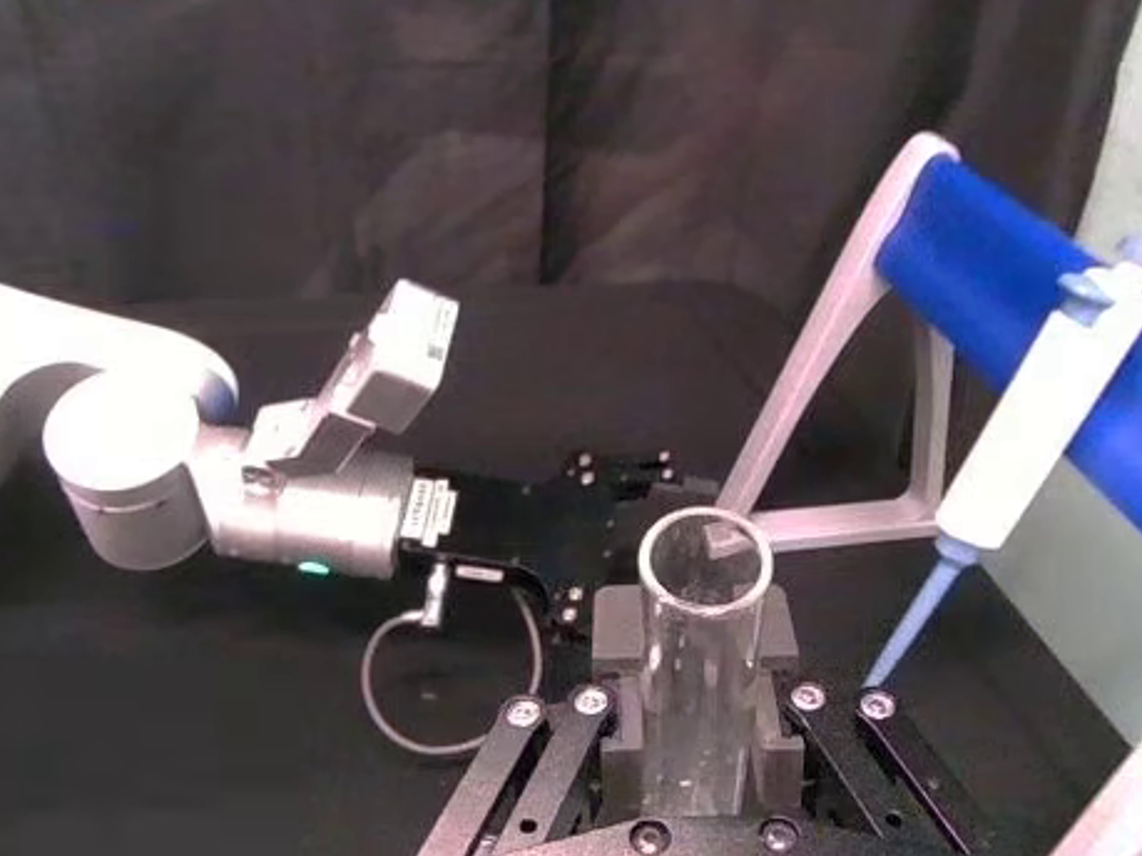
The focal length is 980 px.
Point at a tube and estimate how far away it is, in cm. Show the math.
Location: (702, 556)
Opposite edges: (645, 661), (757, 661)
Span in the image = 757 - 645 = 112 px
Real span: about 1.6 cm
Depth = focal length * real span / span in the image = 980 * 1.6 / 112 = 14.0 cm
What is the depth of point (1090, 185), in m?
0.828
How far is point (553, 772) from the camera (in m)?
0.122
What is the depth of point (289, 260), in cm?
82.9
